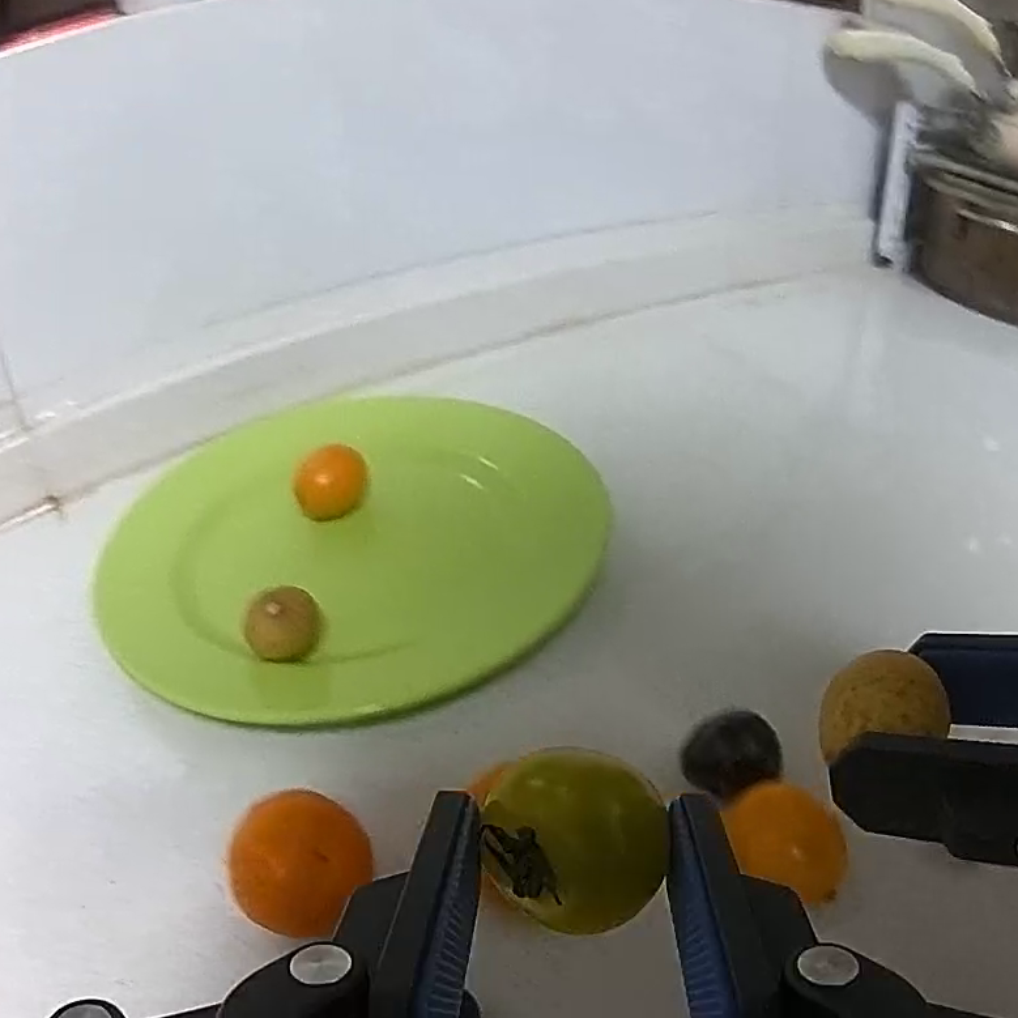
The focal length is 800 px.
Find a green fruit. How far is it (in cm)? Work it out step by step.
Location: (570, 830)
Edges: (481, 842), (668, 842)
Size in pixels = 668 - 481 = 187 px
Actual size ≈ 2.7 cm
Distance from the camera = focal length * actual size / size in pixels = 800 * 2.7 / 187 = 11.6 cm
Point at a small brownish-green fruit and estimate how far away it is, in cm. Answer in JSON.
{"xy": [280, 629], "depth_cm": 25.8}
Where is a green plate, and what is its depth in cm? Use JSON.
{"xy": [476, 541], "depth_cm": 32.5}
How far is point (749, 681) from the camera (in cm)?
27.3
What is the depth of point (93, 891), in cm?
20.3
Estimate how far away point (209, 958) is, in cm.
19.1
